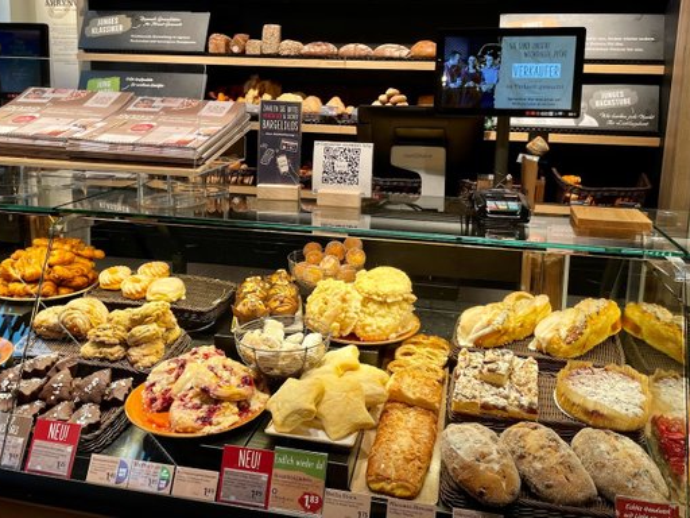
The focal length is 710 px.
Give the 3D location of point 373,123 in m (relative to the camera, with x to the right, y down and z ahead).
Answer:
(0.13, -0.60, 3.16)

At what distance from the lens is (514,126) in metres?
4.54

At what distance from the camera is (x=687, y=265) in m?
1.43

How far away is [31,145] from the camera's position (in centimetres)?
194

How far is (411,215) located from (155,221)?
658 millimetres

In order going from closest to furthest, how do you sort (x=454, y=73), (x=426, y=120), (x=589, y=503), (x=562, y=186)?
(x=589, y=503) < (x=454, y=73) < (x=426, y=120) < (x=562, y=186)

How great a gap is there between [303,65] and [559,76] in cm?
317

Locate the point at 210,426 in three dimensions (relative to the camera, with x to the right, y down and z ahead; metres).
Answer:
(-0.29, 0.36, 1.52)

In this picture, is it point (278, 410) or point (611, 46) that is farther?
point (611, 46)

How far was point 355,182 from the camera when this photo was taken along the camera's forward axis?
204 cm

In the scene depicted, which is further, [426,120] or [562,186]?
[562,186]

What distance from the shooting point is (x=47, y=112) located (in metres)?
2.10

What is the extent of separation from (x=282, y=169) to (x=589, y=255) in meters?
0.88

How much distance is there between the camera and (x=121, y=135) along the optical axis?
193 centimetres

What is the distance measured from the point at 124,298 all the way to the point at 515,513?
1257 mm

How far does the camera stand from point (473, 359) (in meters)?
1.72

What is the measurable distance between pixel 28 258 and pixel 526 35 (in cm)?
159

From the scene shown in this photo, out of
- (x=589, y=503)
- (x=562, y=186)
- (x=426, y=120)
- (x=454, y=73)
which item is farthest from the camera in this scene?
(x=562, y=186)

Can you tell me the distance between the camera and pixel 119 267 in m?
2.15

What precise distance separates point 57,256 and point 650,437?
64.5 inches

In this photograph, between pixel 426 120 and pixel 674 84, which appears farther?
pixel 674 84

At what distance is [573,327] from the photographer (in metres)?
1.79

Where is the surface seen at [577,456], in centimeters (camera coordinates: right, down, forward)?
(47, 40, 142)
